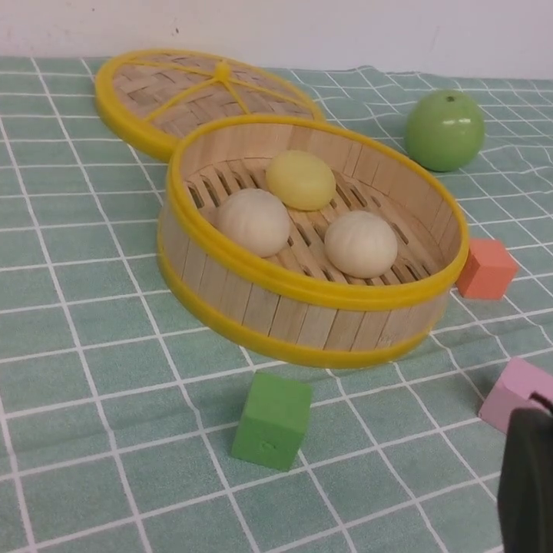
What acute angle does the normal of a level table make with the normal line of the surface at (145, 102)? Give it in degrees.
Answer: 12°
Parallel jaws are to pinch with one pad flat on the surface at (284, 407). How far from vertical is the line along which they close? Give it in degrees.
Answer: 2°
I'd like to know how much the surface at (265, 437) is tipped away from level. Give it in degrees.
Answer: 88°
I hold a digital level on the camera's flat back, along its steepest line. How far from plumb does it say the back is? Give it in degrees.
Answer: 37°
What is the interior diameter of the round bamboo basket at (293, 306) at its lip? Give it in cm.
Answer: 21 cm
